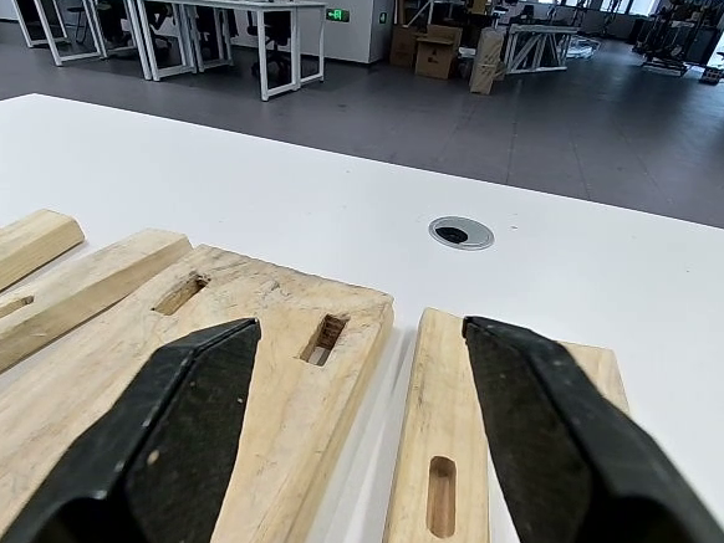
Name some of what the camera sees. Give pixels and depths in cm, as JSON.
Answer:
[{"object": "leg", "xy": [429, 395], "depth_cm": 17.4}]

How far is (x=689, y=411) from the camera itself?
205 millimetres

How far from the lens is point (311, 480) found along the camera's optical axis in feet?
0.448

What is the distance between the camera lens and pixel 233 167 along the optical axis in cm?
43.7

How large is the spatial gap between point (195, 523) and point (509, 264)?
0.299 meters

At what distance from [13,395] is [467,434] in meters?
0.195

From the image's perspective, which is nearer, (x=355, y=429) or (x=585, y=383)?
(x=585, y=383)

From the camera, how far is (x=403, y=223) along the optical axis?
36.0 centimetres

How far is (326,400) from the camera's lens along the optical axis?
0.163 metres

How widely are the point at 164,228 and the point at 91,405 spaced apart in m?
0.203

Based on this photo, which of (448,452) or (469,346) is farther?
(448,452)

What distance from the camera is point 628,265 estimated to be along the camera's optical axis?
1.066 feet

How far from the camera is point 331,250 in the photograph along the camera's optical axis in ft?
1.035

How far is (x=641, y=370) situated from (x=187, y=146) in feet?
1.657

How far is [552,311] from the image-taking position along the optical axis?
0.270m

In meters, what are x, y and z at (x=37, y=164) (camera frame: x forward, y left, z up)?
(0.410, 0.341, 0.112)

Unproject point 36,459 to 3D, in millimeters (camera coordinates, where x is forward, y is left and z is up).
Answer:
(135, 121, -70)

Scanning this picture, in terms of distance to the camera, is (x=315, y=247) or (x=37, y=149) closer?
(x=315, y=247)
